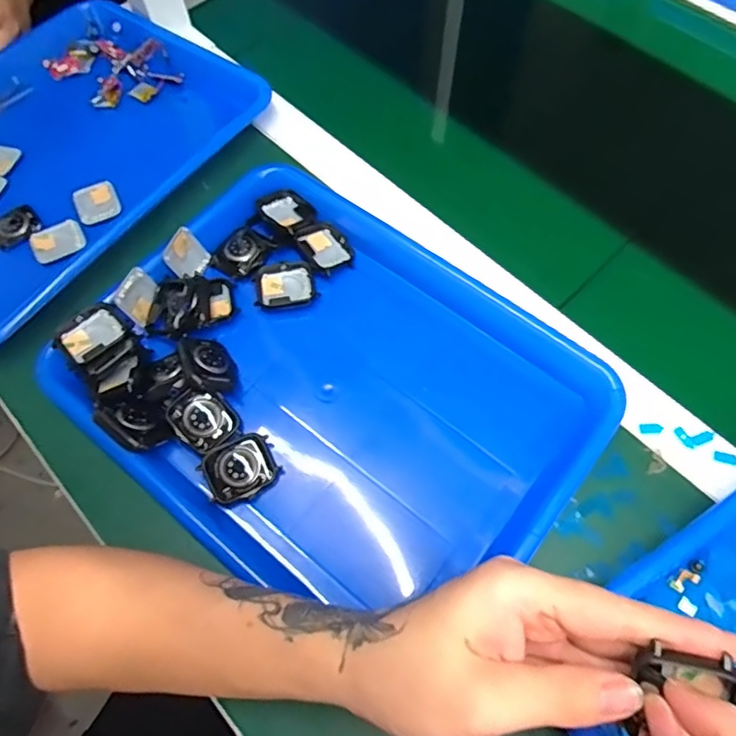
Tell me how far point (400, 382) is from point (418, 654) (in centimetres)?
20.5

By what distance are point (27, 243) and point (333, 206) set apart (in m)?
0.25

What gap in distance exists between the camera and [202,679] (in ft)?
0.89

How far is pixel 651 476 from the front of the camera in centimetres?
35.9

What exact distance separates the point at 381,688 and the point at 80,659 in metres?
0.16

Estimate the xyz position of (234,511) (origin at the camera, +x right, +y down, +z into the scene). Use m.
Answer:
(-0.085, 0.092, 0.353)

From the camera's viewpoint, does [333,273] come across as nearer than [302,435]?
No

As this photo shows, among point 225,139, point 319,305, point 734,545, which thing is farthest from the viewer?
point 225,139

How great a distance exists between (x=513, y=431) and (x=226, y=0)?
21.42 inches

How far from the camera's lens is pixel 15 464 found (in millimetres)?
1118

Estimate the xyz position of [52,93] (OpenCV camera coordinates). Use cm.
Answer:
(-29.7, -25.8, 52.0)

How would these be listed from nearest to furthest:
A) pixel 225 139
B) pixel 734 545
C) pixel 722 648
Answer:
pixel 722 648, pixel 734 545, pixel 225 139

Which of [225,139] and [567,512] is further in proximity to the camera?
[225,139]

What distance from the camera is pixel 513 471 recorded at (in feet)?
1.19

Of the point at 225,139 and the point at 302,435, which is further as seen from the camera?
the point at 225,139

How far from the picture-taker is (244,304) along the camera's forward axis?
410 millimetres

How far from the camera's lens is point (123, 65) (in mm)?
517

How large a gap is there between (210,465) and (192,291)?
128 millimetres

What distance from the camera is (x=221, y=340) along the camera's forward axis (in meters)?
0.40

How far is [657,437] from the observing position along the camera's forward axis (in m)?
0.37

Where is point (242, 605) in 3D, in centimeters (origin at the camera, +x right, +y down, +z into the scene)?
(-5.9, 11.2, 26.1)

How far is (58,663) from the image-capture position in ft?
0.91

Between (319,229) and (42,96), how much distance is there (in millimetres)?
316
